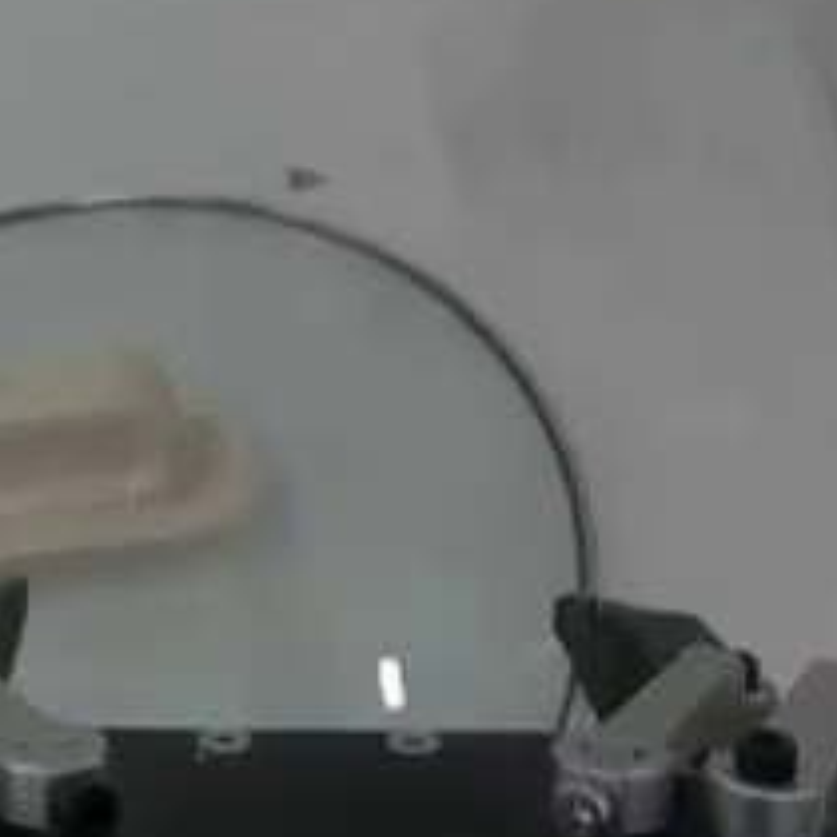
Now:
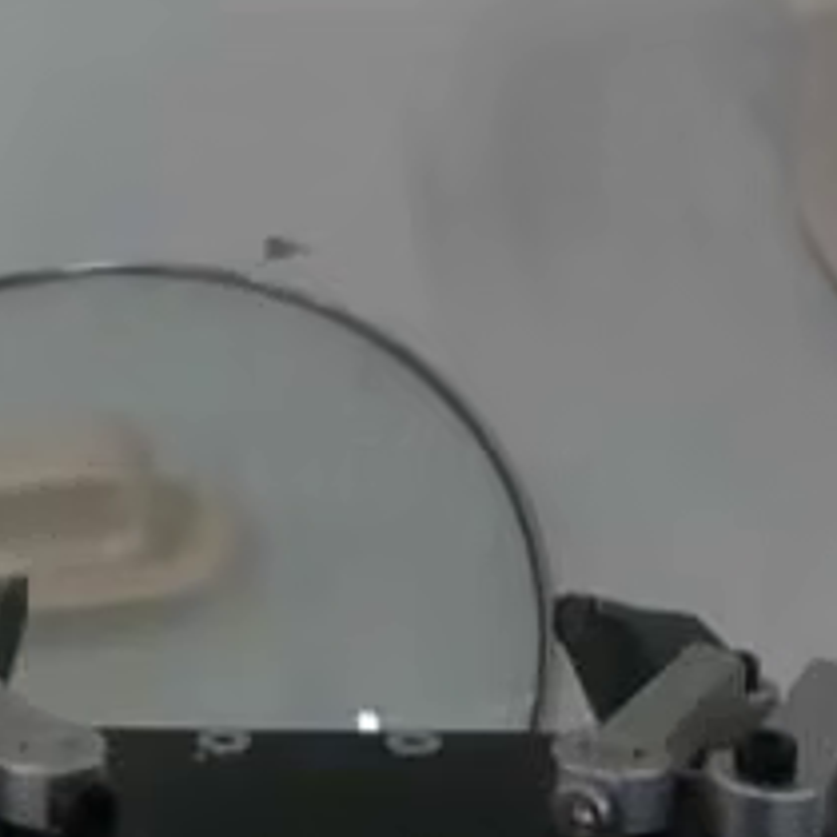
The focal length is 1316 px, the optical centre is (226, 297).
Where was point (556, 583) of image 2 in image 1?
[592, 530]
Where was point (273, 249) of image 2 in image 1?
[295, 180]
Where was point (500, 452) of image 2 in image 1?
[535, 386]
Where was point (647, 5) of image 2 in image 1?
out of view
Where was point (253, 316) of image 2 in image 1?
[273, 249]
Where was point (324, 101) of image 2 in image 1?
[344, 29]
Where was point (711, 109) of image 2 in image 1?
[749, 34]
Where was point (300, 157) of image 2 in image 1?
[320, 86]
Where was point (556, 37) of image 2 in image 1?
out of view
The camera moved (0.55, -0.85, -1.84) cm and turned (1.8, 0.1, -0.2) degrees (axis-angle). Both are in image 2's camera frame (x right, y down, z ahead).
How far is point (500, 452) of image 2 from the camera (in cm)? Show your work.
In image 1: (535, 386)
Lens distortion: small
Corrected for the turn = (535, 386) rotated by (-1.8, -0.1, 0.2) degrees = (533, 429)
Shift in x = 533 - 500 = 33 px
Pixels from centre = 533 - 226 = 307 px
Depth = (focal length * move right - pixels from centre * move ahead) / shift = (1316 * 0.55 - 307 * (-1.84)) / 33 = (723.8 - (-564.88)) / 33 = 1288.68 / 33 = 39.1 cm
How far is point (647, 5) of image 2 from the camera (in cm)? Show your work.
In image 1: out of view, so can't triangulate
Estimated depth: about 56.4 cm
